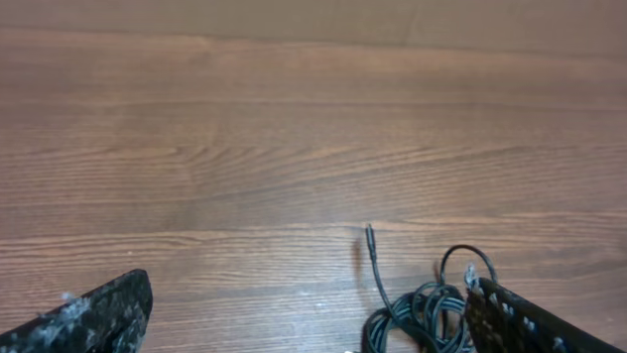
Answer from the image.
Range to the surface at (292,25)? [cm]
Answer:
57.7 cm or so.
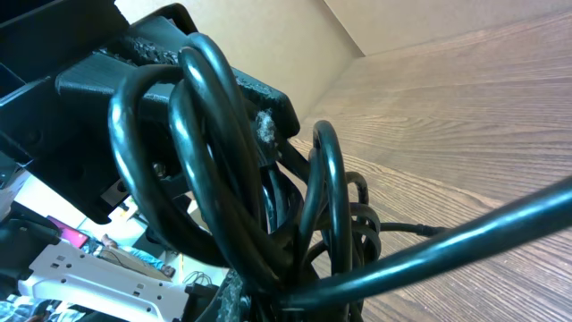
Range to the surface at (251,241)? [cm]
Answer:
6.1 cm or so.
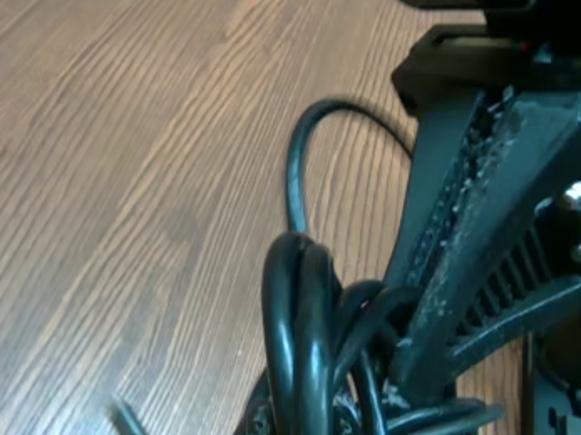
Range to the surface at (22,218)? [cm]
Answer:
45.6 cm or so.
